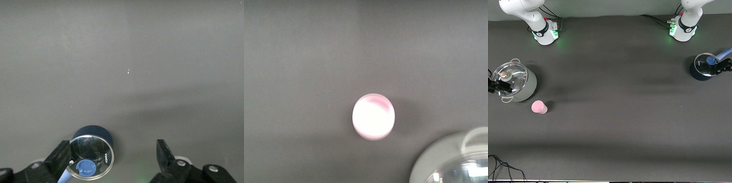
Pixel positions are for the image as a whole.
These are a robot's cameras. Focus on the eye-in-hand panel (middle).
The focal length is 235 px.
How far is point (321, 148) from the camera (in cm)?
53.0
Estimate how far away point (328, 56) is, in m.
0.49
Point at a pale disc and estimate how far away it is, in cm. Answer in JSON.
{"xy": [373, 117], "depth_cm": 46.5}
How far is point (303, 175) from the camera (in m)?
0.55
